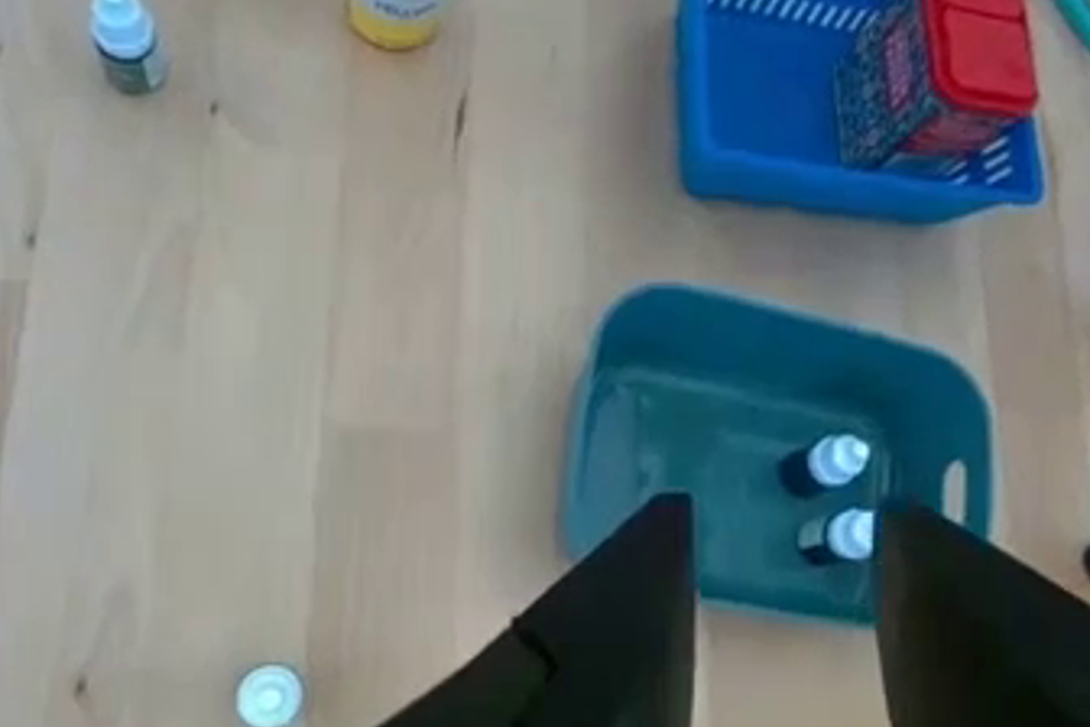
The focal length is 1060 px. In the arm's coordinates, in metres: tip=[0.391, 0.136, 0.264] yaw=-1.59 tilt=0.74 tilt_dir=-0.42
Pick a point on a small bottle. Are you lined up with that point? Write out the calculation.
Small bottle: pixel (121, 17)
Spot straight below the gripper: (455, 655)
Error right in the picture ≈ -0.126 m
Error up in the picture ≈ 0.193 m
Picture right, in the arm's axes = (cos(yaw), sin(yaw)) = (cos(-1.59), sin(-1.59)) = (-0.019, -1.000)
Picture up, in the arm's axes = (-sin(yaw), cos(yaw)) = (1.000, -0.019)
Move = error right × picture right + error up × picture up = -0.126 × (-0.019, -1.000) + 0.193 × (1.000, -0.019) = (0.195, 0.122) m
New position = tip + move = (0.391, 0.136) + (0.195, 0.122) = (0.586, 0.258) m
Length of the move = √(0.195² + 0.122²) = 0.230 m
Lined up (within 0.02 m)? 0.230 ≥ 0.02, so no
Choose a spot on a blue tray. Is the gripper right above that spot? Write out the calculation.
Blue tray: pixel (718, 381)
Spot straight below the gripper: (455, 655)
Error right in the picture ≈ 0.094 m
Error up in the picture ≈ 0.106 m
Picture right, in the arm's axes = (cos(yaw), sin(yaw)) = (cos(-1.59), sin(-1.59)) = (-0.019, -1.000)
Picture up, in the arm's axes = (-sin(yaw), cos(yaw)) = (1.000, -0.019)
Move = error right × picture right + error up × picture up = 0.094 × (-0.019, -1.000) + 0.106 × (1.000, -0.019) = (0.104, -0.096) m
New position = tip + move = (0.391, 0.136) + (0.104, -0.096) = (0.495, 0.040) m
Length of the move = √(0.104² + (-0.096)²) = 0.142 m
Lined up (within 0.02 m)? 0.142 ≥ 0.02, so no
